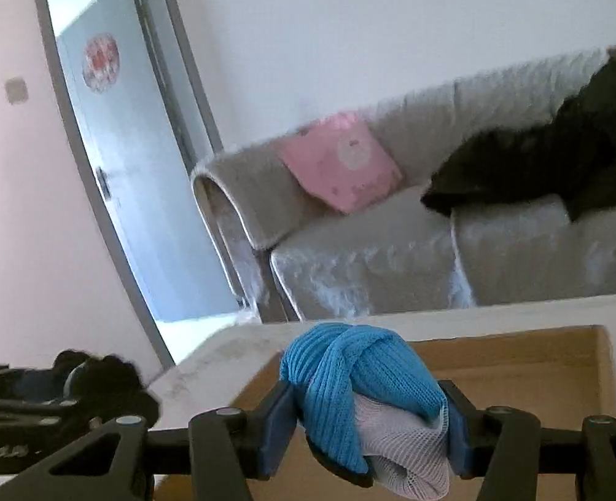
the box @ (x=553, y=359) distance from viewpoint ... 33 centimeters
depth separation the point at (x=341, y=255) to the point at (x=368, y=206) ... 23 centimeters
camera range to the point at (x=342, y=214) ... 155 centimeters
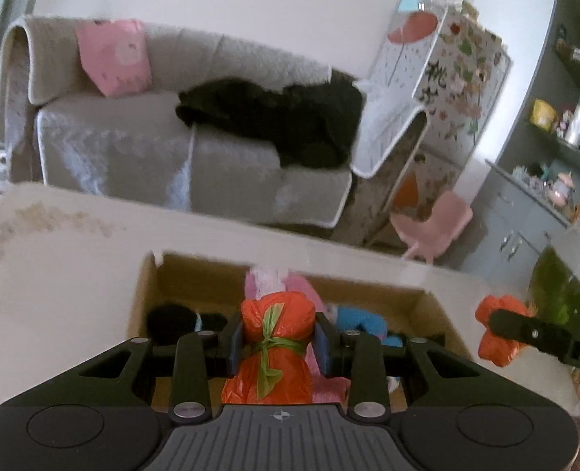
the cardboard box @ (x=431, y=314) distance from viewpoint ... 34 centimeters
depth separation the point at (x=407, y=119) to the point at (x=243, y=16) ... 27 centimeters
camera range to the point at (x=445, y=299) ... 45 centimeters
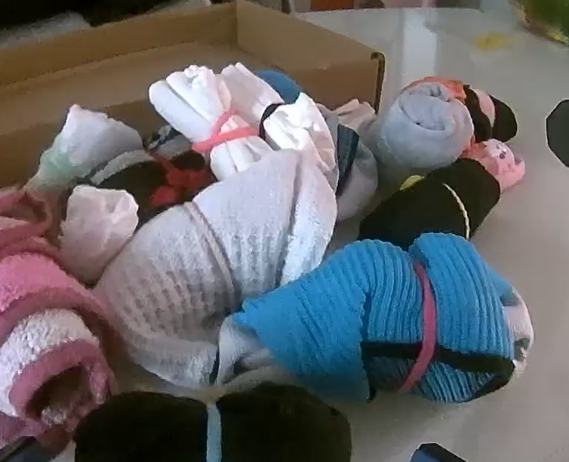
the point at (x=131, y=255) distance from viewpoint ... 19 centimeters
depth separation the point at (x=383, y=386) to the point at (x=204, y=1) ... 103 centimeters
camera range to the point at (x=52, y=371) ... 15 centimeters
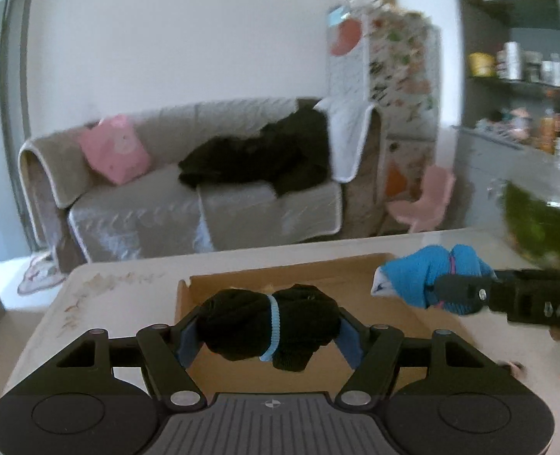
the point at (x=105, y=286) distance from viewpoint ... 43 centimeters
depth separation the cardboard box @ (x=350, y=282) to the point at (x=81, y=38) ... 70 centimeters
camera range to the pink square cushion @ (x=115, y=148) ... 124 centimeters
